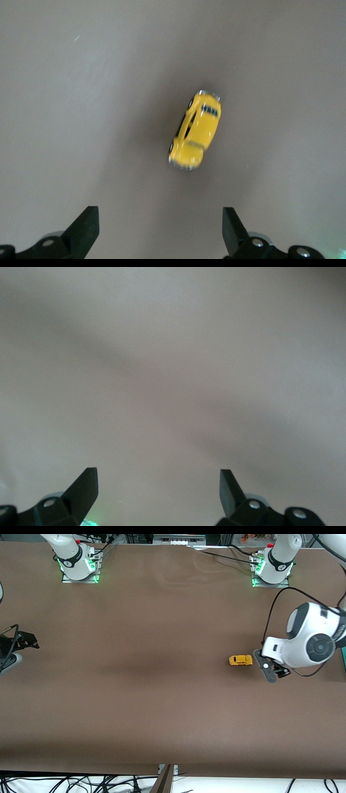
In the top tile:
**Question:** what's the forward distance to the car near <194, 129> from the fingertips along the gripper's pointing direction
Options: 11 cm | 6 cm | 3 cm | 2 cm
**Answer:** 11 cm

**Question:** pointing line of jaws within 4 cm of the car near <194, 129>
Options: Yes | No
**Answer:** No

